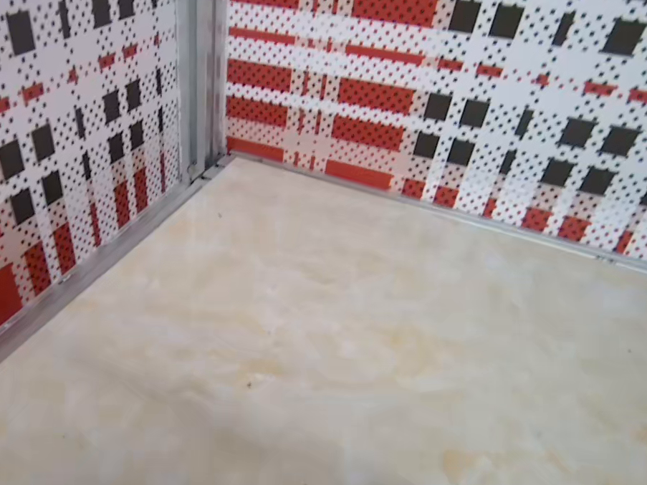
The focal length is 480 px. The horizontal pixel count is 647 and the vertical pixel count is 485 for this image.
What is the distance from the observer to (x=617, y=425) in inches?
11.63

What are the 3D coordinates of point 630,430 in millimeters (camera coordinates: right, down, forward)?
(162, 98, 294)

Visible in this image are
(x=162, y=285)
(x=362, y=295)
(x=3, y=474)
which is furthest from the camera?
(x=362, y=295)

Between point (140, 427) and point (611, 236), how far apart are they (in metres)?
0.44

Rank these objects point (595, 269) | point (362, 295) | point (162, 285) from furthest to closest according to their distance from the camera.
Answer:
point (595, 269)
point (362, 295)
point (162, 285)

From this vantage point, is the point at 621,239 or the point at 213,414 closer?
the point at 213,414

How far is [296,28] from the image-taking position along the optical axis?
0.47 metres

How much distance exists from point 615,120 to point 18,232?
467 mm

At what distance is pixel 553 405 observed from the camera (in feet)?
0.98

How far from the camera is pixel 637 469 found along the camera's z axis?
0.27 meters

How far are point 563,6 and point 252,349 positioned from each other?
0.33m

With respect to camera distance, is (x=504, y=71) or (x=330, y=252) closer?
(x=330, y=252)

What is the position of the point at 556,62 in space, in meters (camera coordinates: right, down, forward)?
(0.171, -0.126, 0.439)

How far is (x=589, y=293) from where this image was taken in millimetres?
394

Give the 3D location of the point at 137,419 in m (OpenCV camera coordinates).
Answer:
(-0.098, 0.088, 0.235)

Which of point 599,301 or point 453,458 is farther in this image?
point 599,301

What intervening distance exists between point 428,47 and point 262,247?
0.21m

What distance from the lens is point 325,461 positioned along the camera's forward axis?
239 millimetres

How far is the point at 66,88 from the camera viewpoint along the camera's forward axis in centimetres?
34.1

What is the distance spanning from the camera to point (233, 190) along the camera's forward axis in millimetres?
438

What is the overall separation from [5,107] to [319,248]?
0.787ft

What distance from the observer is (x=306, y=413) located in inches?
10.23

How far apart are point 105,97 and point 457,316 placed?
31.0cm
